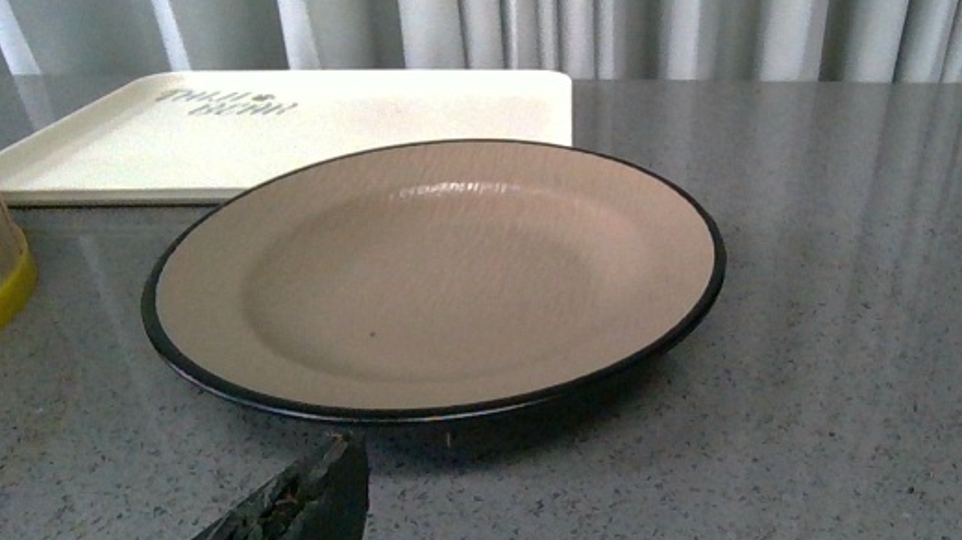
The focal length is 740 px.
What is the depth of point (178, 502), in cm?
24.1
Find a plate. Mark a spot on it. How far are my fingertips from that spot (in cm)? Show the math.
Where the fingertips would meet: at (648, 453), depth ≈ 10.0 cm
Plate: at (411, 283), depth ≈ 33.2 cm
Forward = object depth − fingertip depth = 33.2 − 10.0 = 23.2 cm
Right of the fingertips ≈ -8.8 cm
Down from the fingertips ≈ -2.4 cm
Total distance = √(forward² + right² + down²) = √(23.2² + (-8.8)² + (-2.4)²) = 24.9 cm
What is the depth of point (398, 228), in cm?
36.2
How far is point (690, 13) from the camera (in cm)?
68.7
